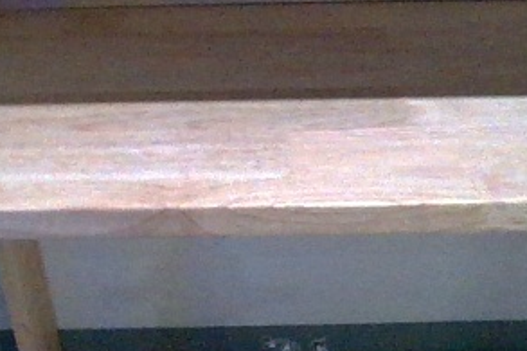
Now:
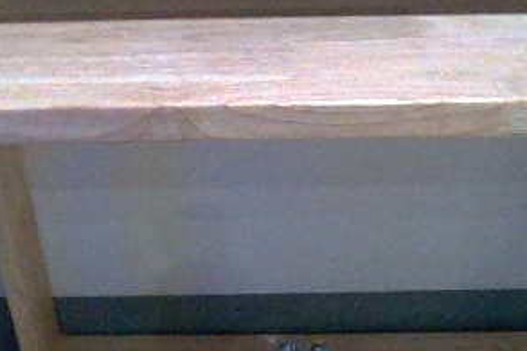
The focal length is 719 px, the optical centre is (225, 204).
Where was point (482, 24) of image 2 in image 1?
[466, 108]
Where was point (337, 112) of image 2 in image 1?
[328, 213]
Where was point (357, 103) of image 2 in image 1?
[346, 205]
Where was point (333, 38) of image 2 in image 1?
[325, 127]
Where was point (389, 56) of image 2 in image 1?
[377, 149]
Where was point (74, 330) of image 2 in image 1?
out of view
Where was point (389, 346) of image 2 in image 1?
out of view
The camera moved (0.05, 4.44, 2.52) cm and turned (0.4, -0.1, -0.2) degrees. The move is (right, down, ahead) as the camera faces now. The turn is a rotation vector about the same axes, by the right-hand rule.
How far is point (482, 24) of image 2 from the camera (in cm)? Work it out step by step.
Match in image 1: (466, 108)
Lens distortion: small
Without the rotation = (466, 108) rotated by (-0.4, 0.1, 0.2) degrees = (468, 114)
Disparity in y = 114 - 24 = 90 px
Pixels from centre = 114 - 204 = -90 px
Depth = (focal length × move down - pixels from centre × move ahead) / disparity = (719 × 4.44 - (-90) × 2.52) / 90 = (3192.36 - (-226.8)) / 90 = 3419.16 / 90 = 38.0 cm
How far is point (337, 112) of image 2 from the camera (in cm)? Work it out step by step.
Match in image 1: (328, 213)
Lens distortion: small
Without the rotation = (328, 213) rotated by (-0.4, 0.1, 0.2) degrees = (329, 218)
Disparity in y = 218 - 112 = 106 px
Pixels from centre = 218 - 204 = 14 px
Depth = (focal length × move down - pixels from centre × move ahead) / disparity = (719 × 4.44 - 14 × 2.52) / 106 = (3192.36 - 35.28) / 106 = 3157.08 / 106 = 29.8 cm
